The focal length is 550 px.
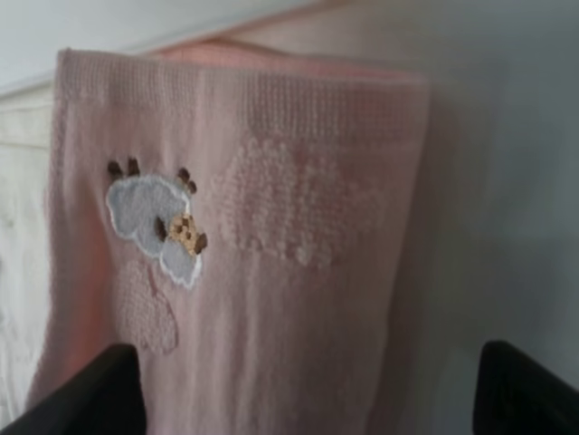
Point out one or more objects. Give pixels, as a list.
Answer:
- pink towel (271, 272)

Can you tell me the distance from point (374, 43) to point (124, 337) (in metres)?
0.111

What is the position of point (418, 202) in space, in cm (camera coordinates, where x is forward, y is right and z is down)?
(15.0, 3.4, -0.5)

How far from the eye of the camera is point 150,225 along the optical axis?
0.504 feet

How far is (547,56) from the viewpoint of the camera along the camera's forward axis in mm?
126

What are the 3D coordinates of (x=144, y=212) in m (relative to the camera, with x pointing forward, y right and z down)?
(0.154, -0.041, -0.002)

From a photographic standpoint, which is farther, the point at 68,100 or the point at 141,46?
the point at 141,46

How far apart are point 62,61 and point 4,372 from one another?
0.262 meters

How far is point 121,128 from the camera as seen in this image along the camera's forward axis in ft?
0.495

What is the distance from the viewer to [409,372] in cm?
16.3

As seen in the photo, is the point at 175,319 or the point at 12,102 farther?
the point at 12,102

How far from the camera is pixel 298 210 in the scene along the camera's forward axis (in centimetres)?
12.6

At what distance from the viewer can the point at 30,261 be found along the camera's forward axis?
0.996 feet

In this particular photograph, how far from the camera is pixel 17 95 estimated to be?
0.288 metres

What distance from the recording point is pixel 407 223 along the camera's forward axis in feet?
0.501

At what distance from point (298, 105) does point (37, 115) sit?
0.203 metres
